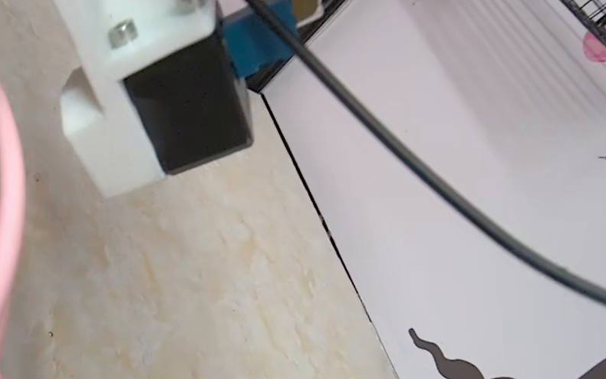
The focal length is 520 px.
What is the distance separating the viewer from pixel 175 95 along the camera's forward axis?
0.128 m

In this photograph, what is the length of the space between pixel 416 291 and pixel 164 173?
65.0 cm

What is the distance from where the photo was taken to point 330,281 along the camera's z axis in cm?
70.3

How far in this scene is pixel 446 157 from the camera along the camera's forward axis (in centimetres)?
77.3

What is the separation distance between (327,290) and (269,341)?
172 millimetres

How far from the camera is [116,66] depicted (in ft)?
0.393

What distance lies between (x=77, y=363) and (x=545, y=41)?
2.093 ft

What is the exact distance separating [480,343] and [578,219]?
15.7cm

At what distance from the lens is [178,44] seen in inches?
4.82

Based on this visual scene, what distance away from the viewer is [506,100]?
754mm

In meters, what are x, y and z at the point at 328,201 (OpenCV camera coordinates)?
(0.029, 0.019, 0.845)

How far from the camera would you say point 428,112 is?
79.8 centimetres

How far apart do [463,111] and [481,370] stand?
0.298 metres

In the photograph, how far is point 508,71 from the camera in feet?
2.497

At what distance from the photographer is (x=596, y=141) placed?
699mm

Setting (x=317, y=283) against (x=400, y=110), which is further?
(x=400, y=110)

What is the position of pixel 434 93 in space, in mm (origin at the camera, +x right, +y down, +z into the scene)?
(152, -110, 802)

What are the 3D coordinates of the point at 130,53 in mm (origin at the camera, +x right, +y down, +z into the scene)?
(-40, -30, 120)

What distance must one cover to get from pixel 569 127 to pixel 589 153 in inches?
1.32
